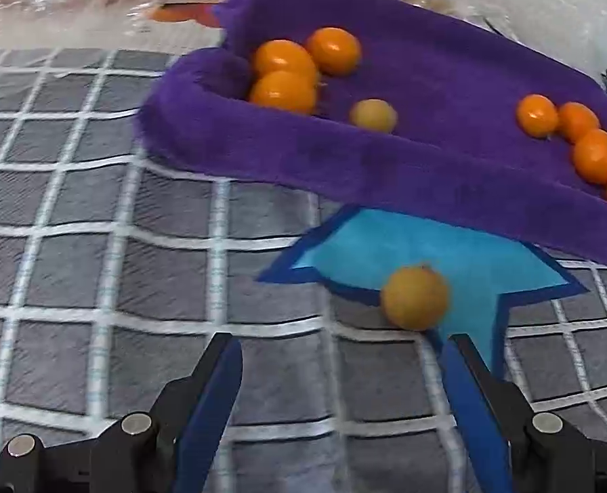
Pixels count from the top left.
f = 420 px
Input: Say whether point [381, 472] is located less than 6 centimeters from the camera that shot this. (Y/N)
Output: N
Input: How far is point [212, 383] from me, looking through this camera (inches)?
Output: 3.6 inches
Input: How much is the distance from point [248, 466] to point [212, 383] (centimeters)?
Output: 4.9 centimeters
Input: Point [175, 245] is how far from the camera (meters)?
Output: 0.167 meters
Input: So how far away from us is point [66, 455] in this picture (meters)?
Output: 0.069 meters
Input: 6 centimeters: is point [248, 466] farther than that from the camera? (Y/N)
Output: Y
